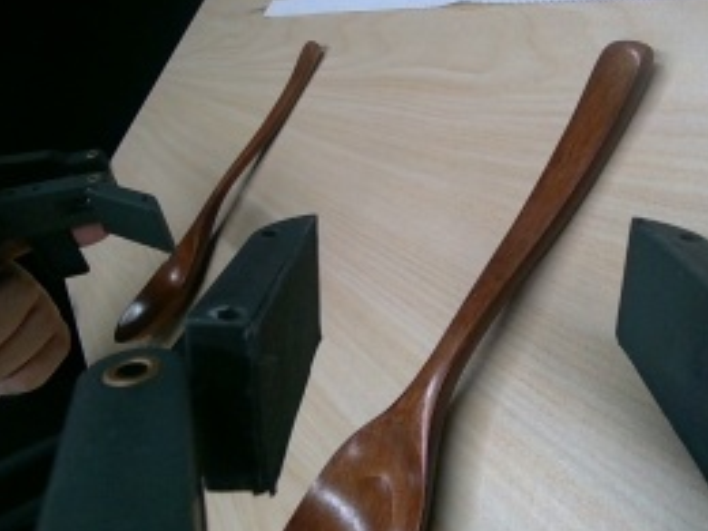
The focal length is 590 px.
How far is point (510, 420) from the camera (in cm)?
14.3
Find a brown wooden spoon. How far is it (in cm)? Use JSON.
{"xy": [371, 491], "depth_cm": 14.9}
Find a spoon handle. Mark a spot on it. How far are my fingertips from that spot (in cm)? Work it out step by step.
Where the fingertips would meet: at (459, 249), depth: about 11.2 cm
Spoon handle: at (611, 93), depth: about 15.5 cm
Ahead = object depth - fingertip depth = 15.5 - 11.2 = 4.3 cm
Right of the fingertips: about 4.3 cm
Down from the fingertips: about -3.8 cm
Total distance = sqrt(ahead^2 + right^2 + down^2) = sqrt(4.3^2 + 4.3^2 + (-3.8)^2) = 7.2 cm
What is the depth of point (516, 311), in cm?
15.6
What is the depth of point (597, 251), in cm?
14.6
